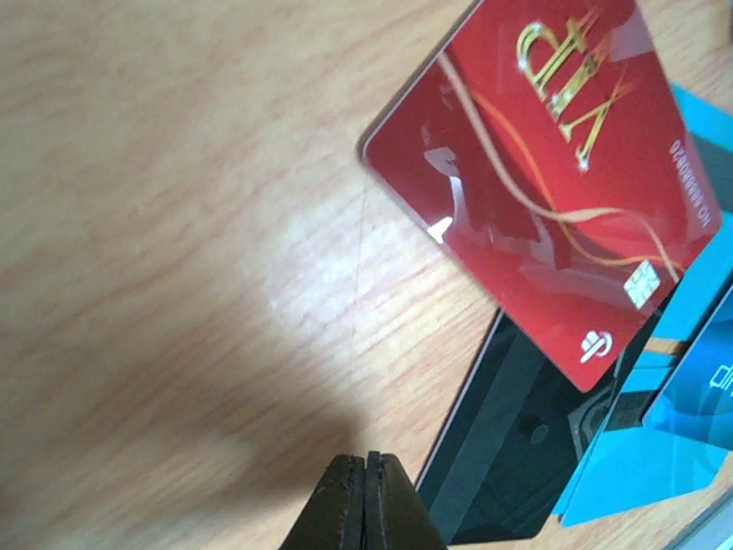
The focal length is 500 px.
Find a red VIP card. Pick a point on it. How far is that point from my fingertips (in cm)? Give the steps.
Where the fingertips would meet: pixel (364, 481), depth ≈ 9.5 cm
Red VIP card: pixel (537, 148), depth ≈ 8.9 cm
Ahead = object depth − fingertip depth = 8.9 − 9.5 = -0.6 cm
Right of the fingertips ≈ 3.1 cm
Down from the fingertips ≈ -6.2 cm
Total distance = √(ahead² + right² + down²) = √((-0.6)² + 3.1² + (-6.2)²) = 7.0 cm
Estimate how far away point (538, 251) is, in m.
0.10
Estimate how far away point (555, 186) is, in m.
0.09
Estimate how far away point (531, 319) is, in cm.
10.5
